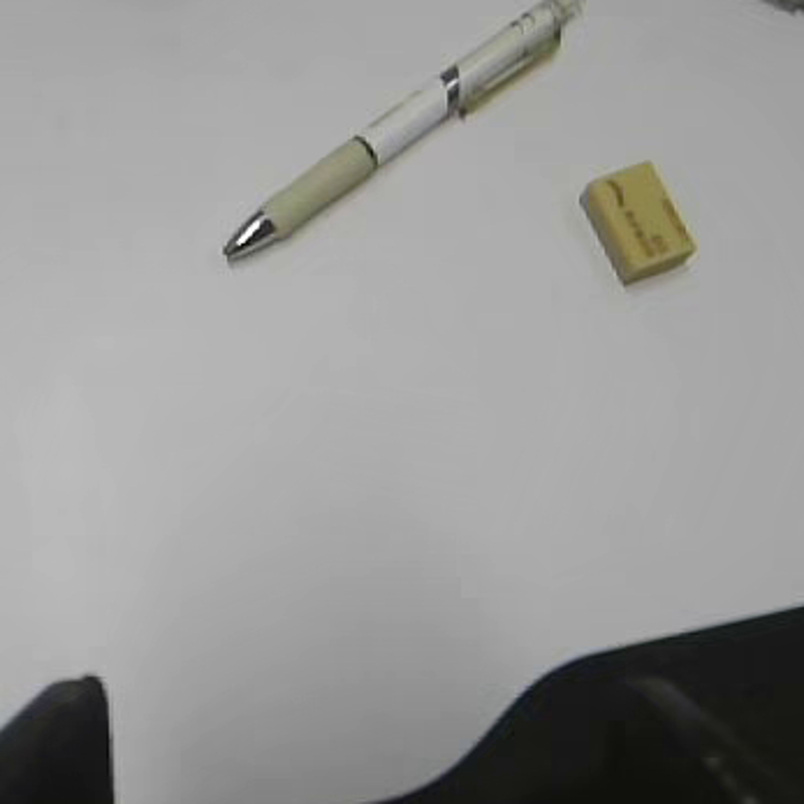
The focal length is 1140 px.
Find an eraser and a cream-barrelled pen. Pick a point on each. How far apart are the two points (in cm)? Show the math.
Eraser: at (636, 218), depth ≈ 34.2 cm
Cream-barrelled pen: at (531, 35), depth ≈ 36.0 cm
Gap across the image ≈ 6.7 cm
Depth gap = 36.0 - 34.2 = 1.8 cm
Total distance = √(gap across the image² + depth gap²) = √(6.7² + 1.8²) = 6.9 cm
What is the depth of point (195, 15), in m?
0.361
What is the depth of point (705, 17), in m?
0.376
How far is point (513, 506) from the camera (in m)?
0.324
